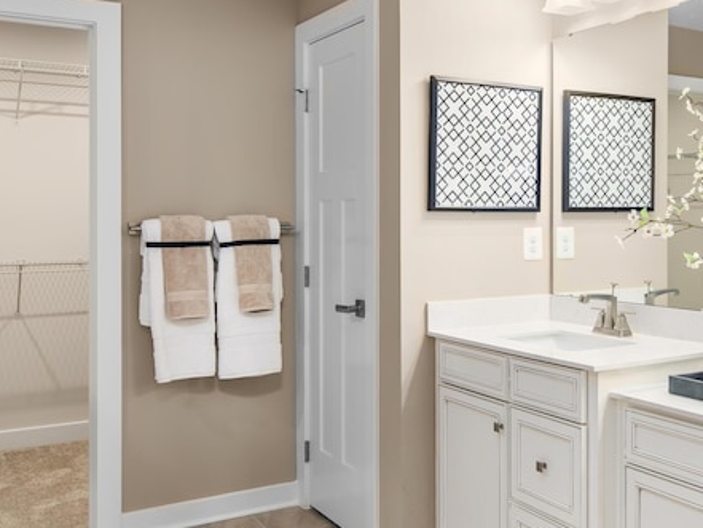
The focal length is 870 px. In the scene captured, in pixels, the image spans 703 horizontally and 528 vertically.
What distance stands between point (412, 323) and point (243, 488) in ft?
4.28

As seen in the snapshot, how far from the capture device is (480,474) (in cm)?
286

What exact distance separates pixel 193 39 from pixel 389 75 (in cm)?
106

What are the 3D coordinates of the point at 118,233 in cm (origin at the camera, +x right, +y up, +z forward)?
(-90, 11, 370)

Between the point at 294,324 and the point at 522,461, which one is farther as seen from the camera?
the point at 294,324

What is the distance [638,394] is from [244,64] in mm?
2386

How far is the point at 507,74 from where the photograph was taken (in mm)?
3278

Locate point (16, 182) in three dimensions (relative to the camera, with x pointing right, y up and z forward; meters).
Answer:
(-1.81, 0.44, 5.24)

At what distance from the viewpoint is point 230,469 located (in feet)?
12.8

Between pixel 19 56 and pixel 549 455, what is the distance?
3.79 meters

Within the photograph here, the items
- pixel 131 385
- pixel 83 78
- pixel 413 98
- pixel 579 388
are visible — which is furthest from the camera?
pixel 83 78

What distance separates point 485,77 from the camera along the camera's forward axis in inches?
128

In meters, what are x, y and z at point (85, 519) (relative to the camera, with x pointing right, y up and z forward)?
(-1.13, -1.11, 3.97)

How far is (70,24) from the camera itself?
3676 mm

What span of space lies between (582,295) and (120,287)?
6.06ft

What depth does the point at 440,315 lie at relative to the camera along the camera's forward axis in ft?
10.4

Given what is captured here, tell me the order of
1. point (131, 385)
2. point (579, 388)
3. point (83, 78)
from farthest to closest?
point (83, 78) > point (131, 385) > point (579, 388)

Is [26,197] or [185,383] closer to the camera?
[185,383]

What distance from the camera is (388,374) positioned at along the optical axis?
10.5ft

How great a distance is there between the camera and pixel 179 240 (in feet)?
12.2

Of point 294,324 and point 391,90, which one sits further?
point 294,324

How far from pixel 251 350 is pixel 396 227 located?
3.43 ft

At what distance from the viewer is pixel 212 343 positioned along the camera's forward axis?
378 centimetres
